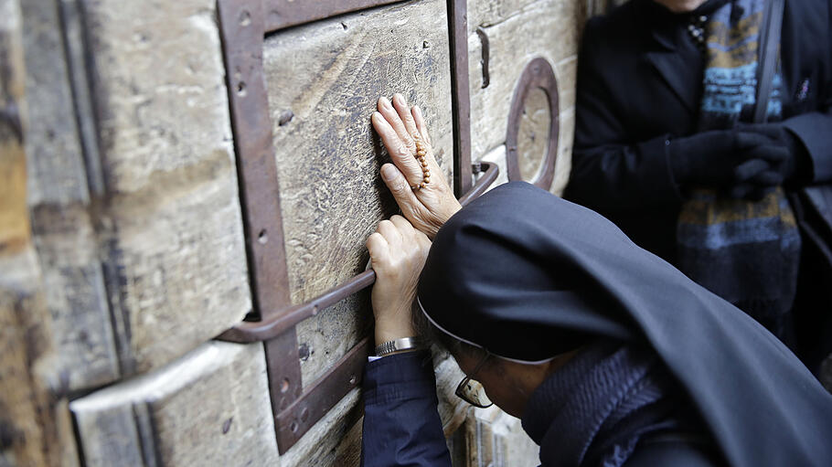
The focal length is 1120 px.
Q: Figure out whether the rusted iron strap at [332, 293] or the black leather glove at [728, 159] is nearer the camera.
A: The rusted iron strap.
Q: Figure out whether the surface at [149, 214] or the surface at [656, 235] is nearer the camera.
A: The surface at [149, 214].
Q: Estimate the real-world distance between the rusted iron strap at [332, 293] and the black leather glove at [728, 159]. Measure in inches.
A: 36.9in.
